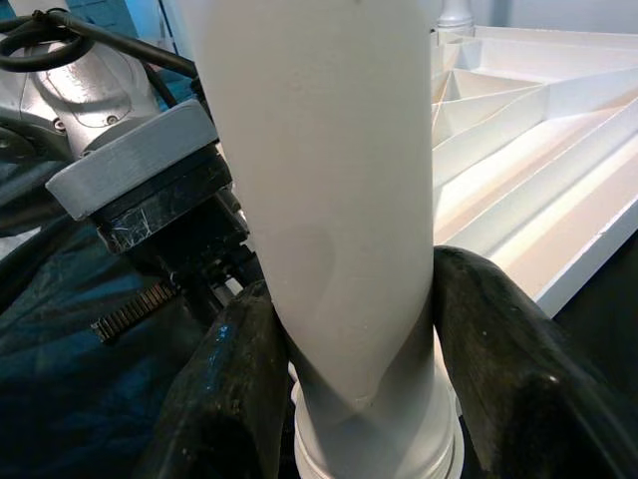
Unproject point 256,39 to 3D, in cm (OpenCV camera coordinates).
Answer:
(-0.9, -2.7, 5.6)

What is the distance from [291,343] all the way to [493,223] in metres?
0.20

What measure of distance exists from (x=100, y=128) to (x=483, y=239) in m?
0.21

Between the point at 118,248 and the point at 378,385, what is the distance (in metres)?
0.09

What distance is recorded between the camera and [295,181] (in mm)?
63

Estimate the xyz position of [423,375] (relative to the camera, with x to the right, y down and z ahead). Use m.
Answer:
(0.021, 0.028, 0.081)

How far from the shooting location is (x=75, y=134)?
6.29 inches

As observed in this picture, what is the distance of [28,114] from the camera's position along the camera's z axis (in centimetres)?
16.2

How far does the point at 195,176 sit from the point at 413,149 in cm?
7.8

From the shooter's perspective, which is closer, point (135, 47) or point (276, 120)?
point (276, 120)

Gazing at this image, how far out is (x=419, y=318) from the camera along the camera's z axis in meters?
0.08

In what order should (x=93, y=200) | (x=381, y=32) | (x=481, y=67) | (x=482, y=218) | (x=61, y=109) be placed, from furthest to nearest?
1. (x=481, y=67)
2. (x=482, y=218)
3. (x=61, y=109)
4. (x=93, y=200)
5. (x=381, y=32)

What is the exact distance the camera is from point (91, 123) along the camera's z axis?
15.7cm

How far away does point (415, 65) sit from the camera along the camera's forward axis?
6.0 cm

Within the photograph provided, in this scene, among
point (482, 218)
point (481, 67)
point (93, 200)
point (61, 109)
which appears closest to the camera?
point (93, 200)

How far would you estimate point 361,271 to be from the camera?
69 mm

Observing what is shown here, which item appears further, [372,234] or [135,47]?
[135,47]

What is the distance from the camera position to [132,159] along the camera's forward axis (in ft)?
0.36

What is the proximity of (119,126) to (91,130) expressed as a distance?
0.040ft

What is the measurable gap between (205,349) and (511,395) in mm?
47

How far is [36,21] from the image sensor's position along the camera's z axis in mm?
152

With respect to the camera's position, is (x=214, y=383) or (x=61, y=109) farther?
(x=61, y=109)

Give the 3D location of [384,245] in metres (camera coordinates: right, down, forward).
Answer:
(0.011, 0.002, 0.068)
